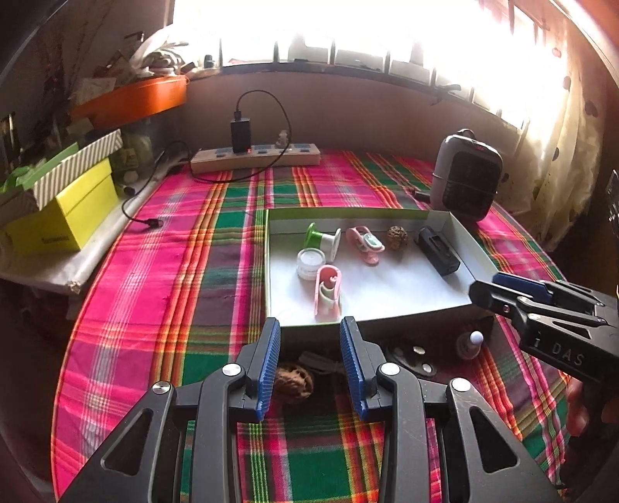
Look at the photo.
Input: Range to the green-and-white spool at pixel column 323, row 240? A rough figure will do.
Output: 0.23 m.
Input: Say whether the black block at pixel column 439, row 252 is located less than 0.6 m from the camera that shot this. True or false?
Output: True.
Input: Determine the distance from the walnut at pixel column 397, row 237 to the green-and-white spool at pixel column 323, row 240. A rough figure will do.
Output: 0.08 m.
Input: What is the depth value of the walnut at pixel column 397, row 237? A rough figure will do.
Output: 0.25 m.
Input: Give an estimate of the distance between the spot at pixel column 490, row 163 and the black block at pixel column 439, row 252. A rough figure will do.
Output: 0.19 m.
Input: Tell me whether the spot at pixel column 329, row 468 is closer to the camera than the spot at pixel column 352, row 291. True or false?
Output: True.
Input: Is the distance from the camera to the spot at pixel column 315, row 64 smaller than the distance from the camera to the spot at pixel column 490, row 163? True or false?
Output: False.
